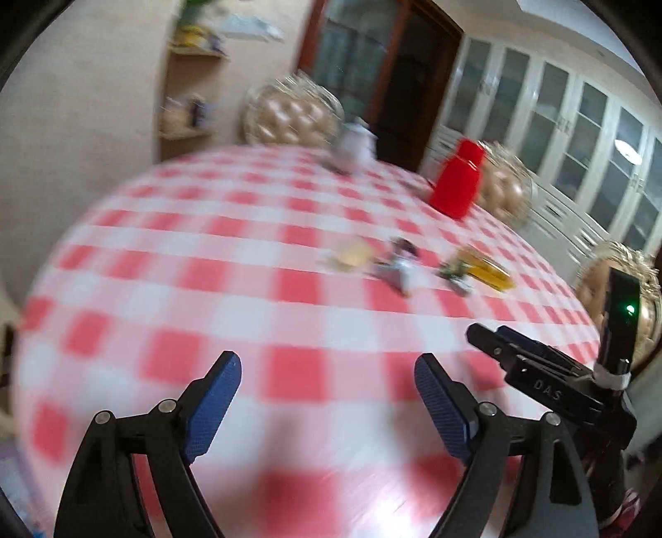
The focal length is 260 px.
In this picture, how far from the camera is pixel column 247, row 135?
109.4 centimetres

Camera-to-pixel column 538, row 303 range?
41.8 centimetres

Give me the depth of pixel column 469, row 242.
54.5 centimetres

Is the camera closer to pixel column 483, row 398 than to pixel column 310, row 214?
Yes

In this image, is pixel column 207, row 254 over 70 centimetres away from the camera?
No

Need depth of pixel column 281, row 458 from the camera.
15.2 centimetres

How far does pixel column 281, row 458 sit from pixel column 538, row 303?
57.2 centimetres

